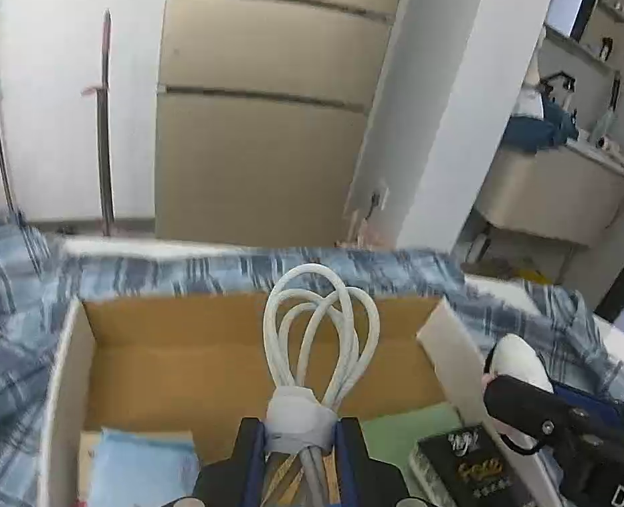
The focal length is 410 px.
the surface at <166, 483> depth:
12.6cm
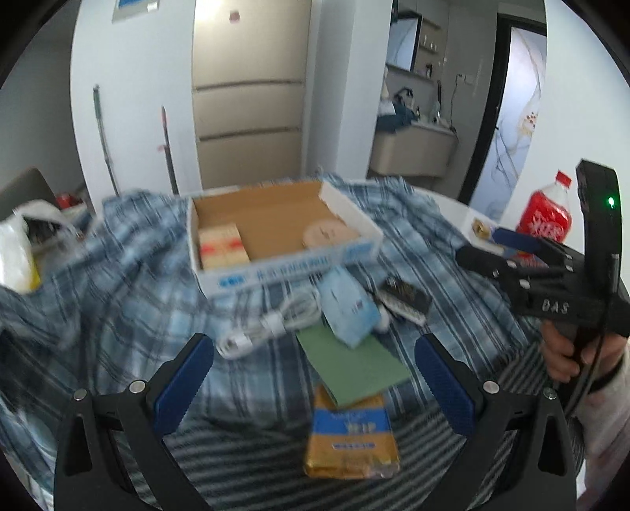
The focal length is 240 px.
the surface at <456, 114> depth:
152.0cm
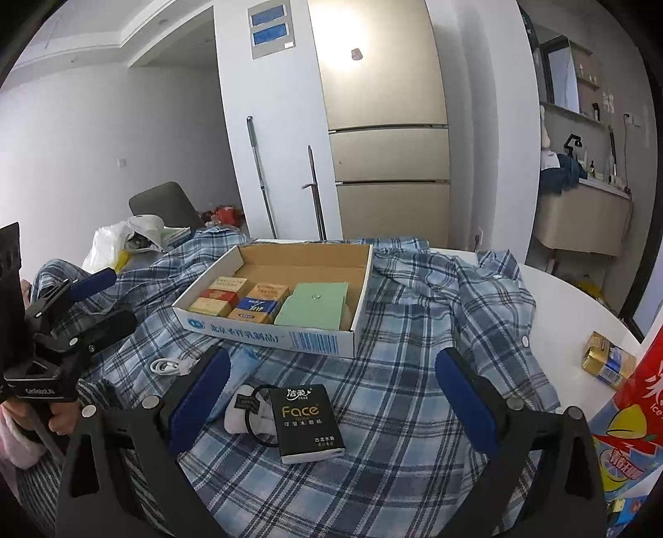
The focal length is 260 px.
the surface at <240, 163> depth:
171.0cm
